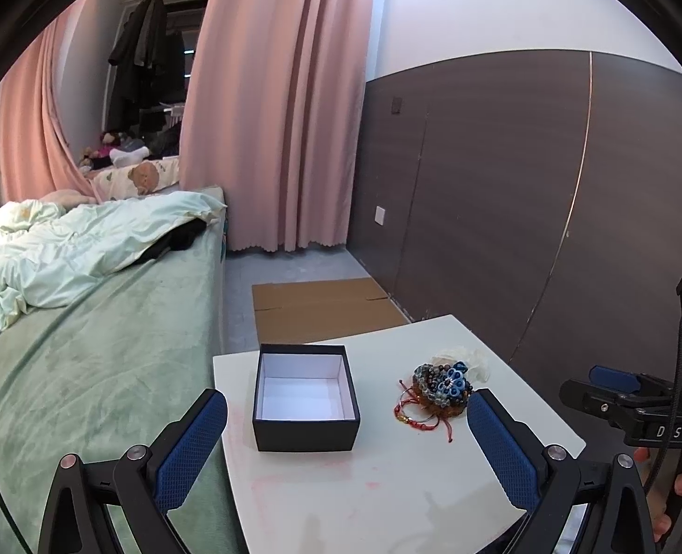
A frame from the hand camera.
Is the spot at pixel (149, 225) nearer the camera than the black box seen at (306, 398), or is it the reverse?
black box seen at (306, 398)
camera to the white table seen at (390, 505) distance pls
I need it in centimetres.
20.6
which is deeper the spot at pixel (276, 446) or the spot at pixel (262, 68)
spot at pixel (262, 68)
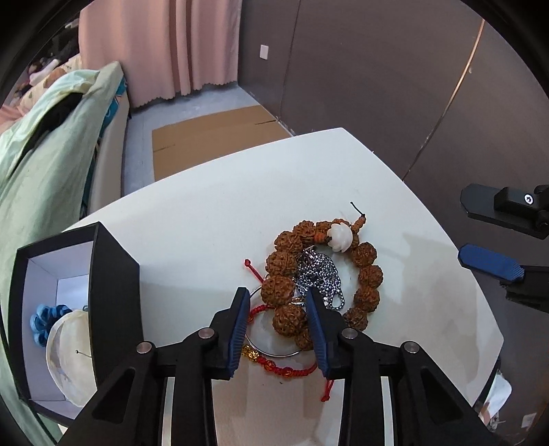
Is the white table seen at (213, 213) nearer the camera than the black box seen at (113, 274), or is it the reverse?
black box
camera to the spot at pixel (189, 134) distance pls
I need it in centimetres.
90.2
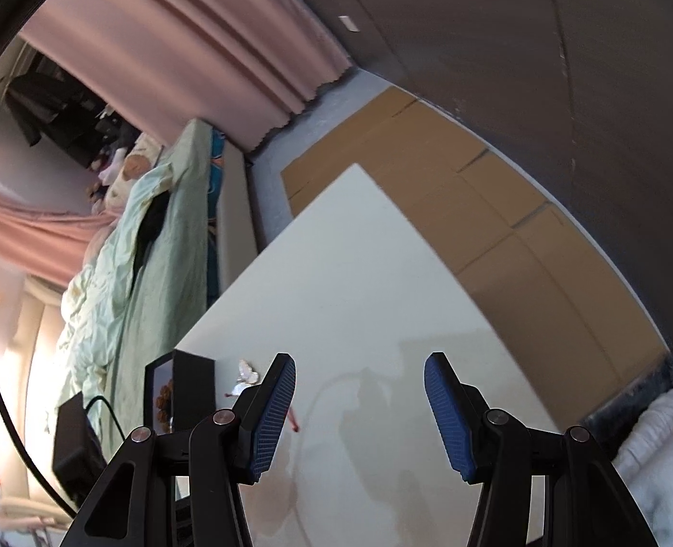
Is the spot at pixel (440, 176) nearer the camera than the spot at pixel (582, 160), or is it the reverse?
spot at pixel (582, 160)
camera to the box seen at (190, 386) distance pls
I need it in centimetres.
28.3
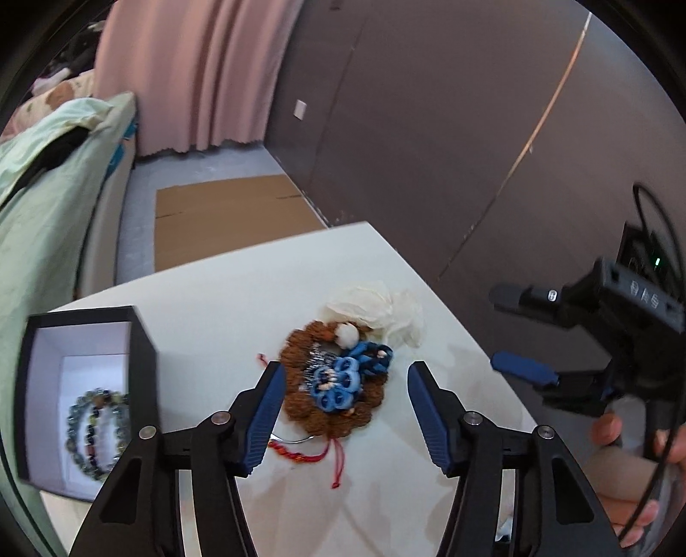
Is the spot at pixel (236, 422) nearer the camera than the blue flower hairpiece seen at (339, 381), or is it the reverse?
spot at pixel (236, 422)
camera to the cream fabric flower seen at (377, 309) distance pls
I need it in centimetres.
23.0
